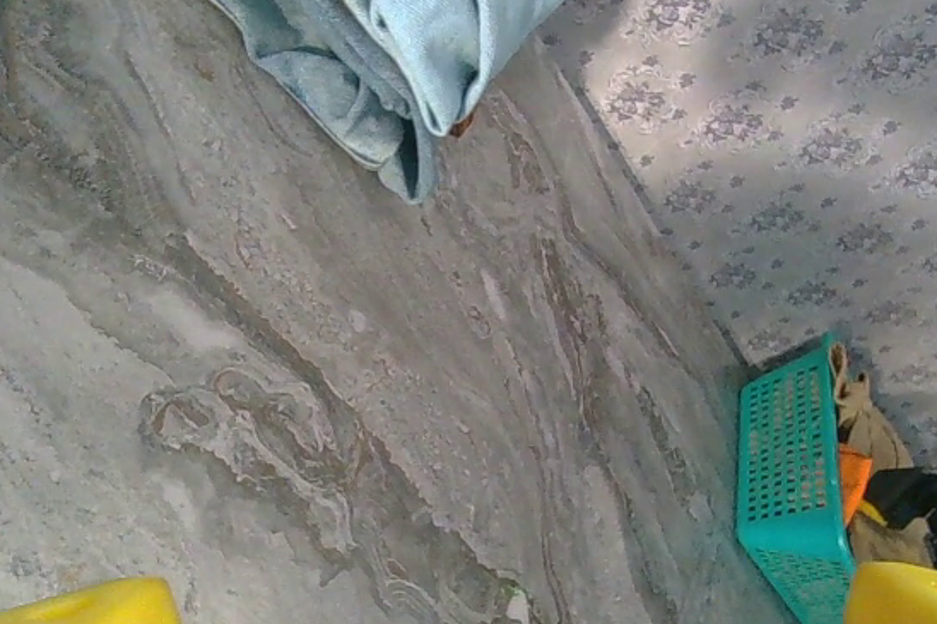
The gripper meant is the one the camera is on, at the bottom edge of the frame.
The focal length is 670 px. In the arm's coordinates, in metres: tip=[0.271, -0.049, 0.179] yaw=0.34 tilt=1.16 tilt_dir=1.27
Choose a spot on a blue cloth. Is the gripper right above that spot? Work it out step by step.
Blue cloth: pixel (438, 12)
Spot straight below the gripper: (25, 609)
Offset right in the picture ≈ 0.065 m
Offset up in the picture ≈ 0.224 m
Picture right, in the arm's axes = (cos(yaw), sin(yaw)) = (cos(0.34), sin(0.34)) = (0.943, 0.333)
Picture up, in the arm's axes = (-sin(yaw), cos(yaw)) = (-0.333, 0.943)
Move = offset right × picture right + offset up × picture up = 0.065 × (0.943, 0.333) + 0.224 × (-0.333, 0.943) = (-0.013, 0.233) m
New position = tip + move = (0.271, -0.049) + (-0.013, 0.233) = (0.258, 0.184) m
Length of the move = √((-0.013)² + 0.233²) = 0.233 m
Lined up (within 0.02 m)? 0.233 ≥ 0.02, so no
